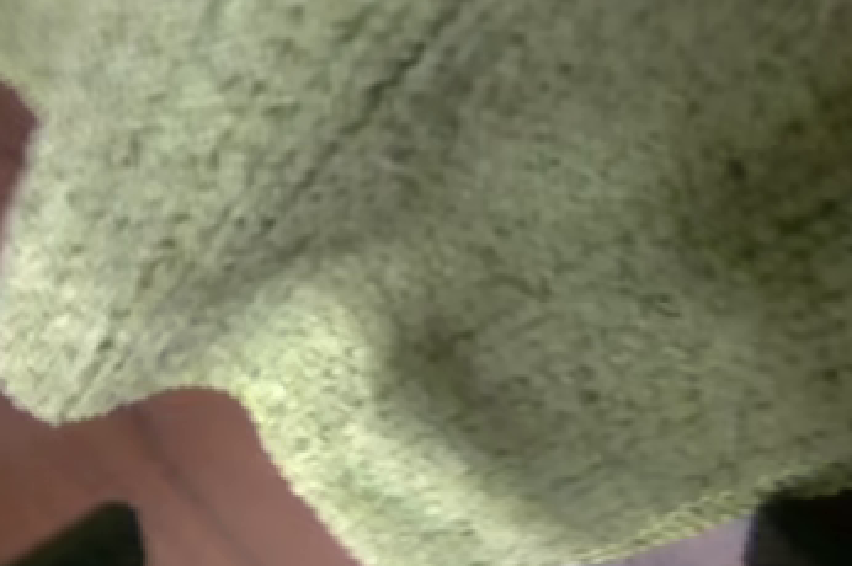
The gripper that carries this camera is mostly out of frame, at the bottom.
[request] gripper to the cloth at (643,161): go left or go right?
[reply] Right.
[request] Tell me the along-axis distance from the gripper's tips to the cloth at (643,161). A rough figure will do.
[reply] 1cm.
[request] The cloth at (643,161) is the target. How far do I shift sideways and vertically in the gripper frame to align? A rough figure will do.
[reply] Right: 2cm, then up: 5cm.
